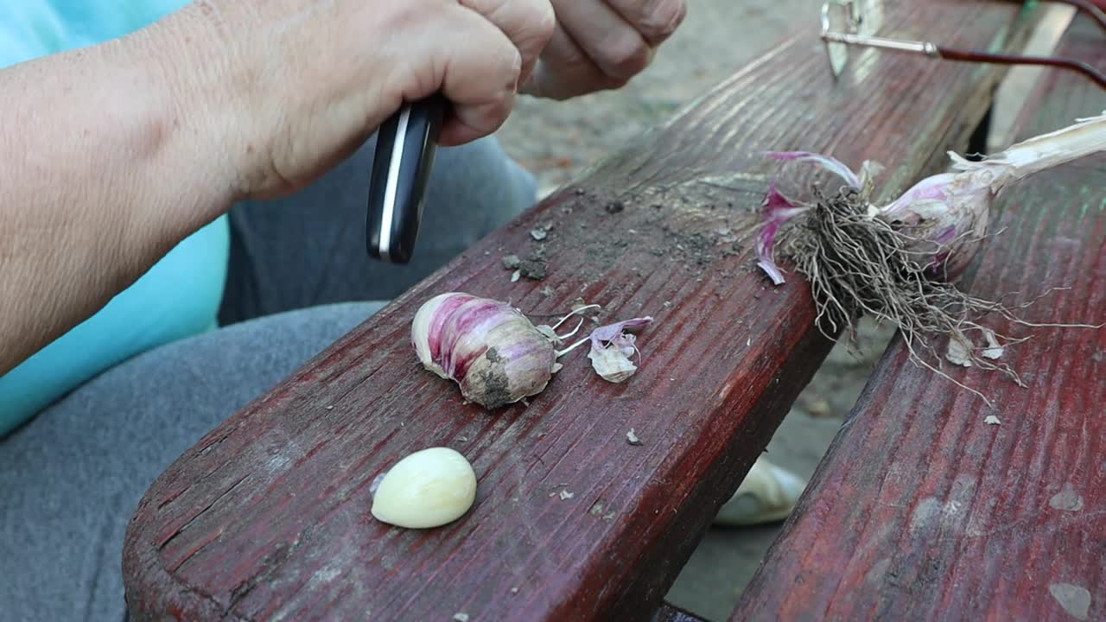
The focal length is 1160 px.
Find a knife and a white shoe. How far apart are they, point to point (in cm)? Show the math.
Knife: at (403, 180), depth ≈ 40.7 cm
White shoe: at (762, 496), depth ≈ 77.2 cm
Offset across the image ≈ 25.6 cm
Depth offset = 77.2 - 40.7 = 36.5 cm
Distance = sqrt(offset across the image^2 + depth offset^2) = sqrt(25.6^2 + 36.5^2) = 44.6 cm
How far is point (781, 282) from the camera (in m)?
0.425
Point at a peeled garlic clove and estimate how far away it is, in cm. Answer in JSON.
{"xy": [426, 489], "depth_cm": 31.8}
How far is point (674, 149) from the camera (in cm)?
53.7
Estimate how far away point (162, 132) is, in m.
0.399
